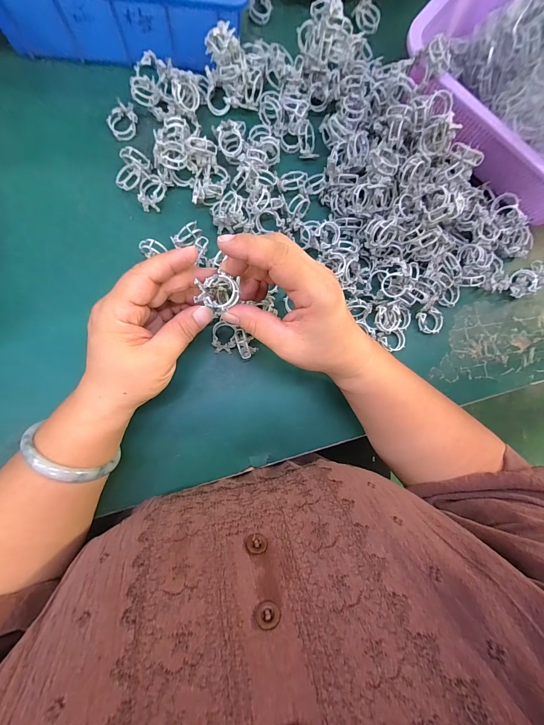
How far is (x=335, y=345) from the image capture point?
0.21m

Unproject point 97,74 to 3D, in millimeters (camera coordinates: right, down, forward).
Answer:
(-181, -300, 315)

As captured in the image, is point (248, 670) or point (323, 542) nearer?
point (248, 670)

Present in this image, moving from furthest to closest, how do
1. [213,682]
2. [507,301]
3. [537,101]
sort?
[507,301]
[537,101]
[213,682]

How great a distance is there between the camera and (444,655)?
140mm

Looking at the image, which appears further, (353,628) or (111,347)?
(111,347)

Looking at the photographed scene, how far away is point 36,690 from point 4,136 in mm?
439

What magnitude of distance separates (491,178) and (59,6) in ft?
1.48

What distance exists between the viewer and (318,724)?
0.12 m

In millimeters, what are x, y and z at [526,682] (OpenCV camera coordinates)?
(107, 135, 127)

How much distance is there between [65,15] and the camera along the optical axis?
0.28 m

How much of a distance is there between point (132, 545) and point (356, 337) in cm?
20.5

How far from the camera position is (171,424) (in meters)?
0.29

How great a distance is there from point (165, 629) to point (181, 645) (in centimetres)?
1.1

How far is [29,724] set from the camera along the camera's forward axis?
12.5cm

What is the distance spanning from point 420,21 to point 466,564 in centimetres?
44.2

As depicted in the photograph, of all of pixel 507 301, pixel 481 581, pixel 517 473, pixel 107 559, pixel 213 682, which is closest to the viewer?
pixel 213 682

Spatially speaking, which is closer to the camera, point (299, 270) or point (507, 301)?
point (299, 270)

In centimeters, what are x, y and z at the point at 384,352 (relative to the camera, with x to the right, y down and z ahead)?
(9.5, -0.8, 25.5)

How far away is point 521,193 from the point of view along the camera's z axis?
0.32 metres

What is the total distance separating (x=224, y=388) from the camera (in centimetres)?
30.2

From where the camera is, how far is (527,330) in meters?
0.34

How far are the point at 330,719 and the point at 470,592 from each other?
0.286 feet
